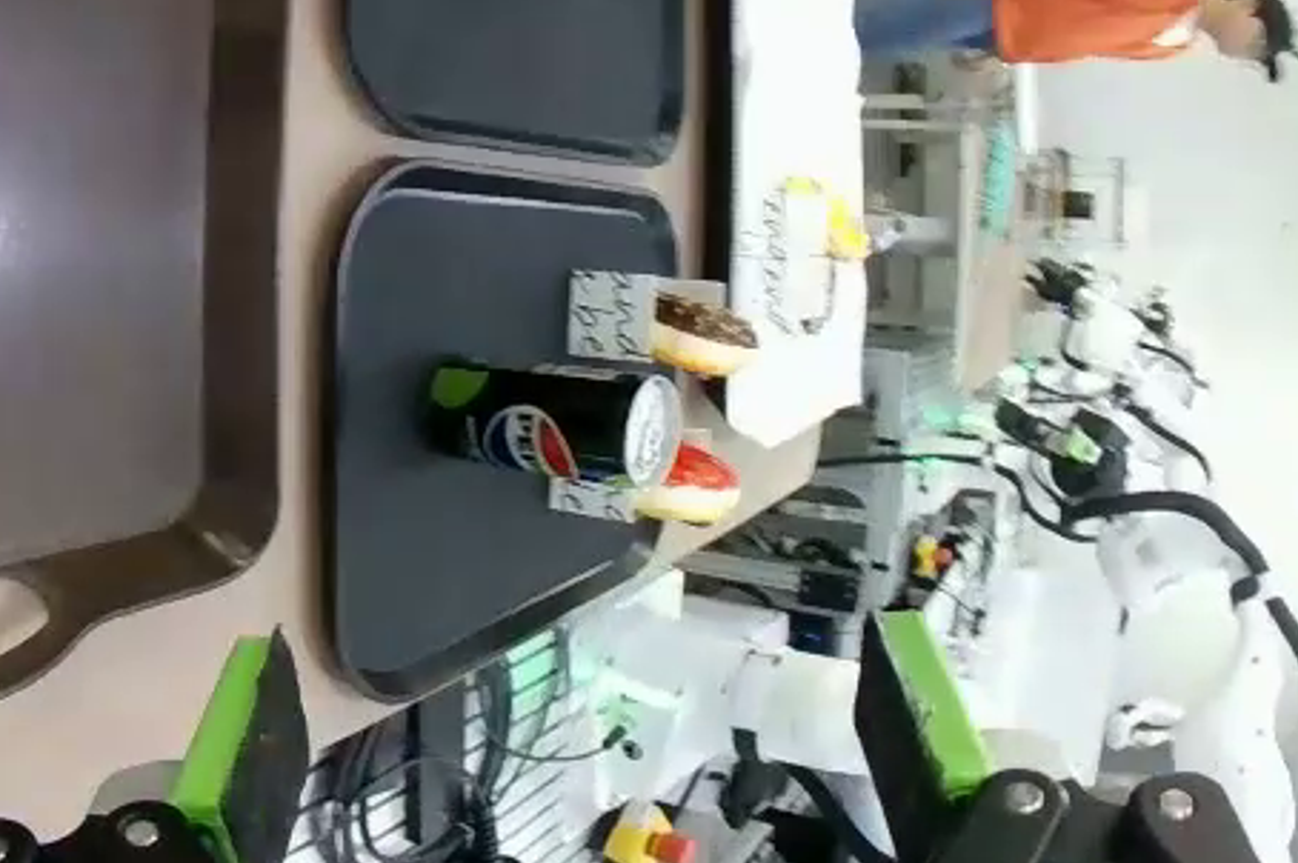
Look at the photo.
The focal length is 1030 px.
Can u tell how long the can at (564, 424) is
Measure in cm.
Approx. 11.9 centimetres
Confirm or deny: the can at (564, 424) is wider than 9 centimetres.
No
